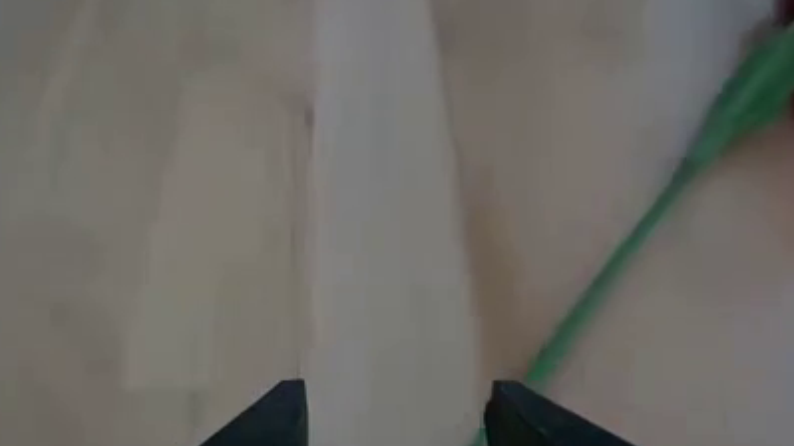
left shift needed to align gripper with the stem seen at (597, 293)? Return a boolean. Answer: False
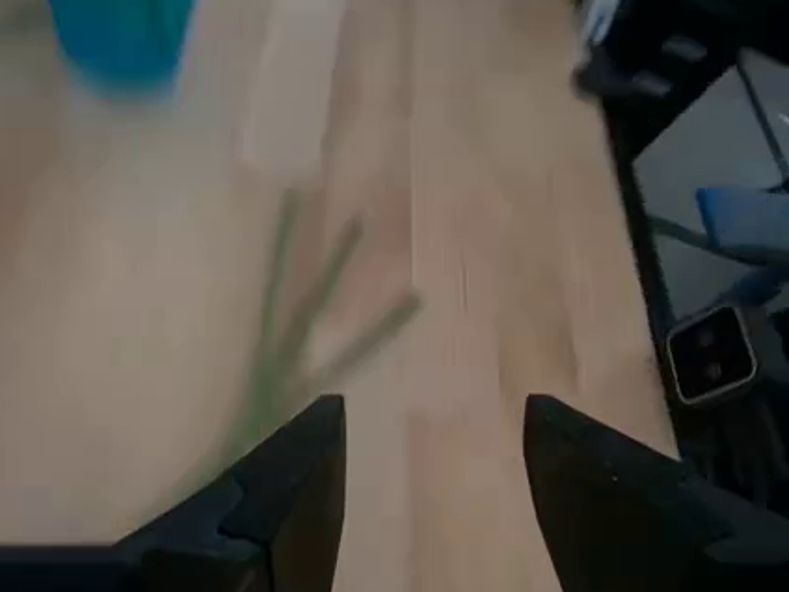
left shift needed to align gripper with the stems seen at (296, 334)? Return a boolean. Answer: True
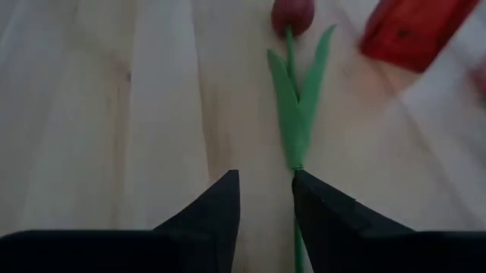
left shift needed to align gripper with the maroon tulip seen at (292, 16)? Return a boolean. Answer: False
